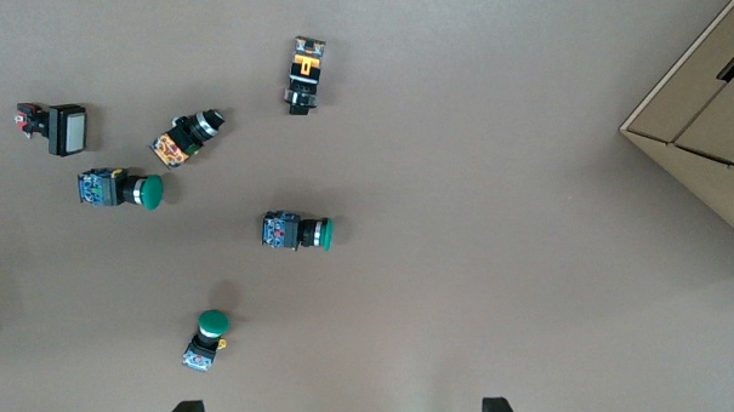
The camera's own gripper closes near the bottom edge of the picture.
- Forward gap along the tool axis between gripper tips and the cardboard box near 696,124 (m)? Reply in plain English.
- The forward offset of the cardboard box near 696,124 from the gripper's fingertips along the gripper's axis is 0.286 m.
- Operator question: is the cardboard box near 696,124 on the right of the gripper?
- Yes
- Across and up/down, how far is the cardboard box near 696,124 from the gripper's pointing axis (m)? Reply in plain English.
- To line the gripper up with the cardboard box near 696,124 in its own frame, it should move 0.315 m right and 0.132 m up.
